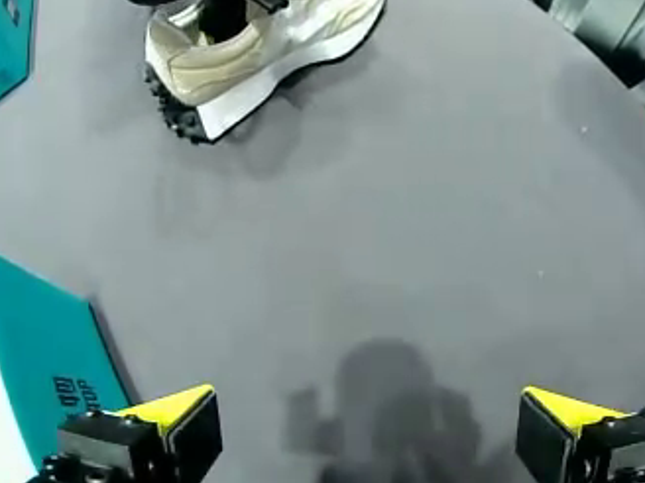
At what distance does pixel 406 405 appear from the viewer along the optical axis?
0.273m

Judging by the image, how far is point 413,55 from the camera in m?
0.394

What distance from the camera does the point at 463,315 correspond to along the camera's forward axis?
29.4 cm

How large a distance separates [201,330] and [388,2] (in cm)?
40.6

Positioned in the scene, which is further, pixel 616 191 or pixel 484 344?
pixel 616 191

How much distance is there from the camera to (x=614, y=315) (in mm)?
282

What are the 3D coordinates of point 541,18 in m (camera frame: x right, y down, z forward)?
(0.267, -0.289, 0.420)

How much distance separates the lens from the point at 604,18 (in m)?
0.597

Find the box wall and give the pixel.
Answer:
[10, 346]

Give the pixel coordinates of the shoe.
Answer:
[266, 24]

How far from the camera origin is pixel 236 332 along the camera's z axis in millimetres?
301

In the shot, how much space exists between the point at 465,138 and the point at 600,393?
253 millimetres

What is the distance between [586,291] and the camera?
292mm

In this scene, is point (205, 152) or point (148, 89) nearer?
point (205, 152)

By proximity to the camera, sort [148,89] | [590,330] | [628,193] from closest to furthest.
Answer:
1. [590,330]
2. [628,193]
3. [148,89]

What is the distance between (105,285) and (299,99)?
9.56 inches

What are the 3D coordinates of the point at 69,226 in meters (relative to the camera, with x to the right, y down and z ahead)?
(-0.243, -0.014, 0.344)

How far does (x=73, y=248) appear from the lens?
0.335m

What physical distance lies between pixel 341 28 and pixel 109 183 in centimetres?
26.6
